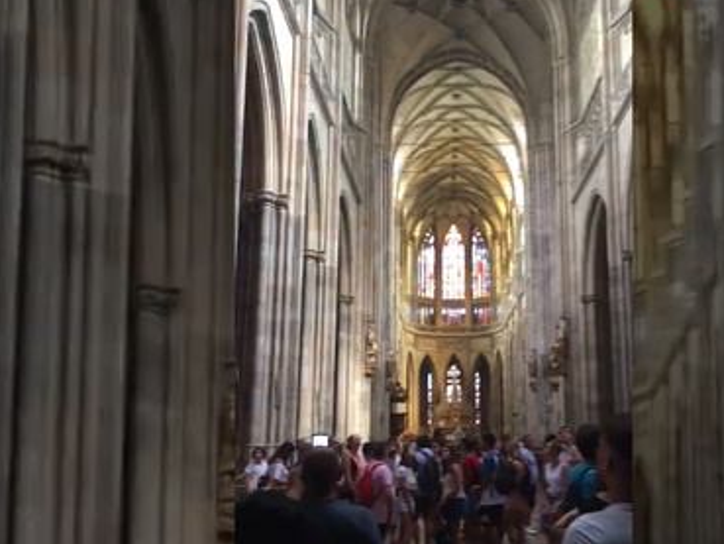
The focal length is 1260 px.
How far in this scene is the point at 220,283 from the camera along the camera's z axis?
23.7 feet

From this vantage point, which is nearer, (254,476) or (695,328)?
(695,328)

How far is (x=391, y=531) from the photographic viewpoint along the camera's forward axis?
45.4 ft

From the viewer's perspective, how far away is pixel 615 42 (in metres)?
22.5

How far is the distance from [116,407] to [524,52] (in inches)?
1264

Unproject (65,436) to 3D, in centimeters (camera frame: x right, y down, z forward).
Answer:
(-126, 70, 545)

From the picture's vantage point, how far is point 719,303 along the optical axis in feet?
22.2

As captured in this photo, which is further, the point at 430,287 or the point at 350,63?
the point at 430,287

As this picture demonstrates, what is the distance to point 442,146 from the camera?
166 feet

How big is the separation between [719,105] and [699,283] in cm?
106

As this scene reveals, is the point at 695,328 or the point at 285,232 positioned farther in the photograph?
the point at 285,232

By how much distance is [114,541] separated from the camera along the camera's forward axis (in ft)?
19.0

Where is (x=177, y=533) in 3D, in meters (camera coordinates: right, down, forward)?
(-0.98, 1.39, 6.78)

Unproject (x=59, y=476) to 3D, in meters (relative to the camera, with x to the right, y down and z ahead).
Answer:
(-1.28, 0.86, 5.40)

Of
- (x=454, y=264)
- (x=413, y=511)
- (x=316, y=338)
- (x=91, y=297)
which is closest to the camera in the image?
(x=91, y=297)

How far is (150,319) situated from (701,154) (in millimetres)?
3134

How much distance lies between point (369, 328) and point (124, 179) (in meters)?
28.4

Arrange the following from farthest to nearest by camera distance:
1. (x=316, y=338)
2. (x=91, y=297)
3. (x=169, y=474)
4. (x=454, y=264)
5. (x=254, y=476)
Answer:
(x=454, y=264)
(x=316, y=338)
(x=254, y=476)
(x=169, y=474)
(x=91, y=297)

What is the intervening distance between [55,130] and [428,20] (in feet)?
105

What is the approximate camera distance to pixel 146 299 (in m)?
6.88

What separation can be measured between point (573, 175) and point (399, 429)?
2080 centimetres

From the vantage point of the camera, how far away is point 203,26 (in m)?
7.37

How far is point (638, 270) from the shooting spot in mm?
6798
